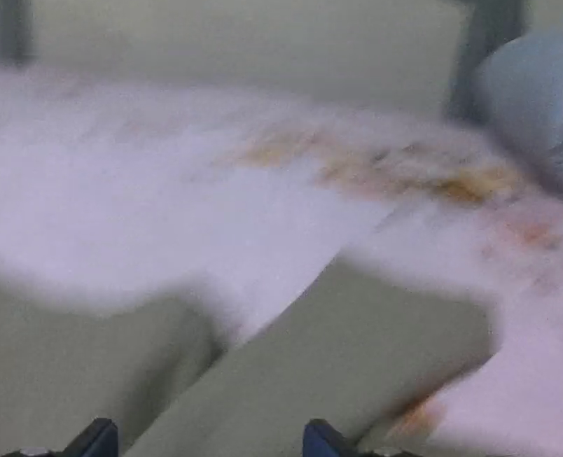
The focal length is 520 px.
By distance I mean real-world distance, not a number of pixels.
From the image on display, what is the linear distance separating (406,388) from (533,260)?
0.323 metres

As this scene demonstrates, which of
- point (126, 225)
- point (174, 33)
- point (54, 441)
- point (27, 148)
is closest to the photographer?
point (54, 441)

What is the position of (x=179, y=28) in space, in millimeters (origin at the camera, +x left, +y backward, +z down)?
(330, -1682, -701)

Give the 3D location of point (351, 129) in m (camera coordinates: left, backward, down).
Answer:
(-0.133, -0.966, -0.187)

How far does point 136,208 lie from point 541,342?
1.246 feet

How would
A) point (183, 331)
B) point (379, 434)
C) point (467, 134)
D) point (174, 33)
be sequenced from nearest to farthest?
point (379, 434) < point (183, 331) < point (467, 134) < point (174, 33)

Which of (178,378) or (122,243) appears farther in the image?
(122,243)

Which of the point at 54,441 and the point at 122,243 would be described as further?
the point at 122,243

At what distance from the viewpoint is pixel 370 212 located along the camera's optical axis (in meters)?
0.559

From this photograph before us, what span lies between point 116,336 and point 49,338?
0.135 ft

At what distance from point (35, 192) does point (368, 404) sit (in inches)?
15.75

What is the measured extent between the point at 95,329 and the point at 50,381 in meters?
0.049

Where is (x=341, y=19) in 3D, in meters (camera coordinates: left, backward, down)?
(-0.216, -1.670, -0.717)

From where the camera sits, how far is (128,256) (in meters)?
0.395

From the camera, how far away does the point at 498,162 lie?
0.977m

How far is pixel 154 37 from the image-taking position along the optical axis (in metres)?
1.690

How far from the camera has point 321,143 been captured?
81.9 cm

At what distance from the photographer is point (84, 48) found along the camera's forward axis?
66.79 inches

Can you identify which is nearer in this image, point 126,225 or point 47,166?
point 126,225

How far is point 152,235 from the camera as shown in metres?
0.436

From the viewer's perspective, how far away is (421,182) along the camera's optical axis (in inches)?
27.87

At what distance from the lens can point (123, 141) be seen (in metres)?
0.693

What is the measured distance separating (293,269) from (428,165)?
482mm
